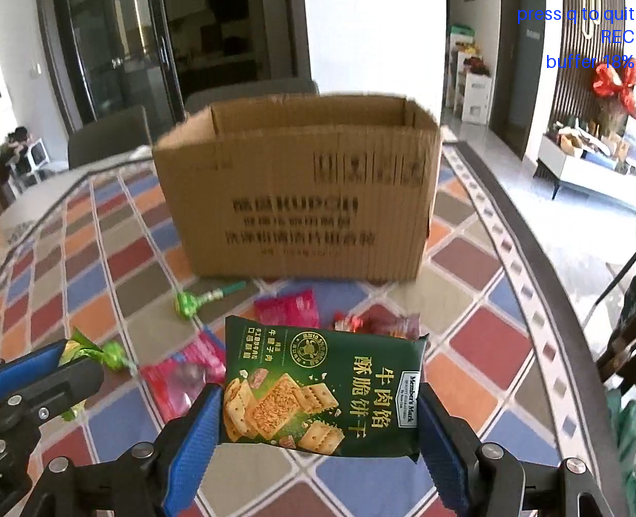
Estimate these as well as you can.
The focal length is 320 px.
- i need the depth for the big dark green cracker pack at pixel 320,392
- Roughly 101 millimetres.
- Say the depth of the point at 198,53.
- Roughly 2898 millimetres.
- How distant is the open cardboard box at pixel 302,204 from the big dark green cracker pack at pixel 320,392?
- That's roughly 175 millimetres.
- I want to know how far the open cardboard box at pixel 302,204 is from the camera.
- It's about 251 millimetres away.
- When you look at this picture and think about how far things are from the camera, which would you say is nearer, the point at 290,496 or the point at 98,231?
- I'd say the point at 290,496.
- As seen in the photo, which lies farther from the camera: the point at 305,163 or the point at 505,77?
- The point at 505,77, I'd say.
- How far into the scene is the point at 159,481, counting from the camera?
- Maybe 55 millimetres.
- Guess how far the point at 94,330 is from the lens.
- About 284 millimetres.
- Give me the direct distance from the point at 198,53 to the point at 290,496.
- Approximately 3979 millimetres.
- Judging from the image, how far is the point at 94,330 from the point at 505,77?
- Approximately 3767 millimetres.
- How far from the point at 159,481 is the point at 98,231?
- About 521 millimetres.
